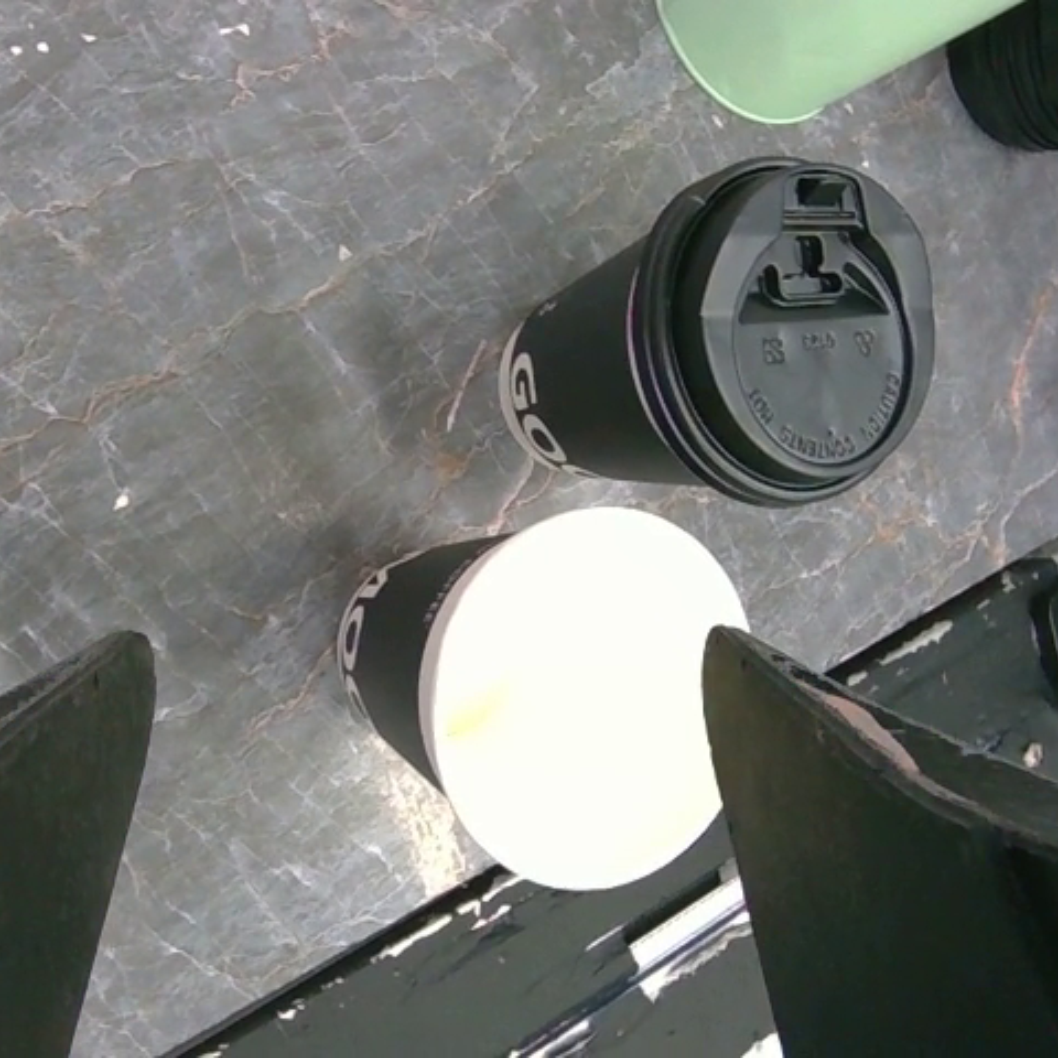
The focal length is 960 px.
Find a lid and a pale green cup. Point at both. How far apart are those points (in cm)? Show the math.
Lid: pixel (801, 287), depth ≈ 23.6 cm
Pale green cup: pixel (781, 56), depth ≈ 34.0 cm
Offset in the image plane ≈ 11.6 cm
Depth offset = 34.0 − 23.6 = 10.4 cm
Distance = √(offset in the image plane² + depth offset²) = √(11.6² + 10.4²) = 15.6 cm
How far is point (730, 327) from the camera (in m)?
0.223
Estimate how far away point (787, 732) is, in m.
0.111
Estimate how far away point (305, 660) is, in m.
0.304
